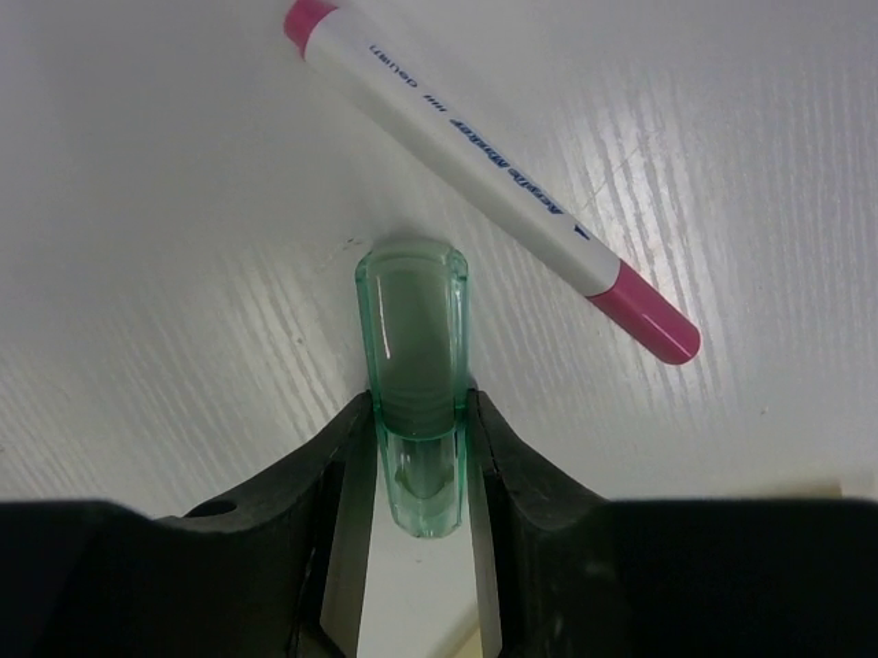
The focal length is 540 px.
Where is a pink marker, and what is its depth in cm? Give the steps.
Location: (336, 40)
Opposite edges: (473, 203), (511, 161)
Span in pixels = sqrt((511 - 473)^2 + (203 - 161)^2) = 57 px
Actual span ≈ 1.3 cm
Depth = focal length * actual span / span in pixels = 540 * 1.3 / 57 = 12.3 cm
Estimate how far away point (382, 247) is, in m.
0.135
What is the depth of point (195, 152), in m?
0.128
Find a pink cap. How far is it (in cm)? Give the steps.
Location: (633, 302)
Opposite edges: (632, 336), (665, 300)
Span in pixels = sqrt((665 - 632)^2 + (336 - 300)^2) = 49 px
Actual span ≈ 1.2 cm
Depth = focal length * actual span / span in pixels = 540 * 1.2 / 49 = 13.2 cm
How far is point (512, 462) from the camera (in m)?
0.093
